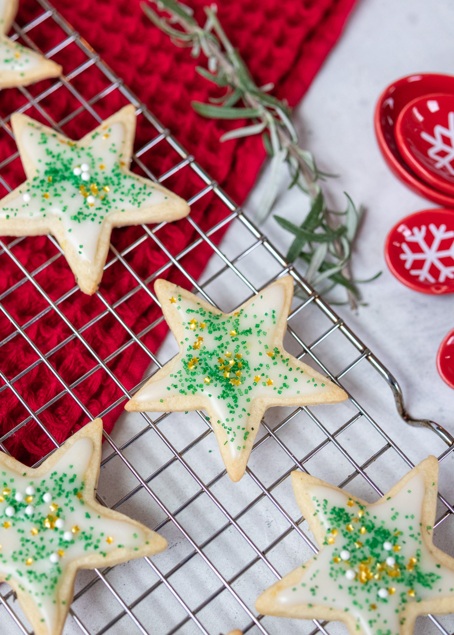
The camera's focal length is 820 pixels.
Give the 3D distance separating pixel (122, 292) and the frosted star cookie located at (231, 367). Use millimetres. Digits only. 54
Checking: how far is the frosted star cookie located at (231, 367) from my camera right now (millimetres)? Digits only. 276
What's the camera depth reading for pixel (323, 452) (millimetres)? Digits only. 295
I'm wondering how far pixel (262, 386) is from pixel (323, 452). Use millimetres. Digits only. 40
